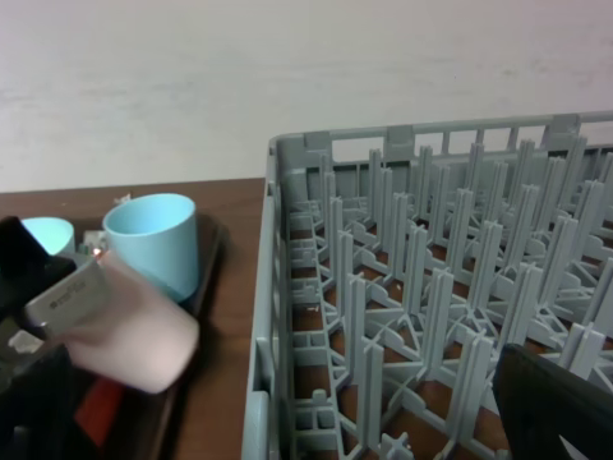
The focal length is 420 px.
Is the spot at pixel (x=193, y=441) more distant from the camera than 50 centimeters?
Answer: no
